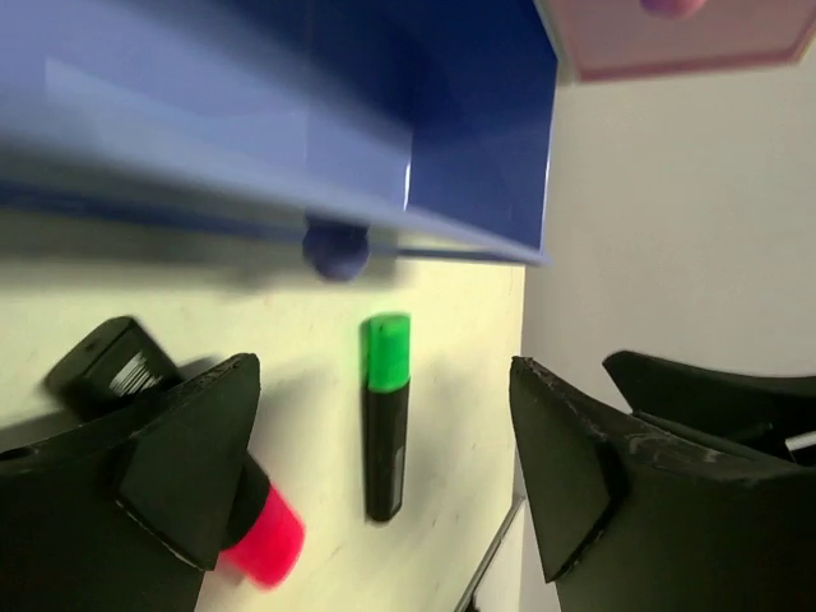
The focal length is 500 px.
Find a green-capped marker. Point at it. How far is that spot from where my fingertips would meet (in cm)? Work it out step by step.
Where the fingertips would meet: at (380, 367), depth ≈ 14.9 cm
Green-capped marker: at (386, 332), depth ≈ 23.2 cm
Forward = object depth - fingertip depth = 23.2 - 14.9 = 8.3 cm
Right of the fingertips ≈ 0.0 cm
Down from the fingertips ≈ -0.7 cm
Total distance = √(forward² + right² + down²) = √(8.3² + 0.0² + (-0.7)²) = 8.3 cm
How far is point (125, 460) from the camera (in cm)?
7.9
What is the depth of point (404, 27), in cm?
23.4
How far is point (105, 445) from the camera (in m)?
0.079
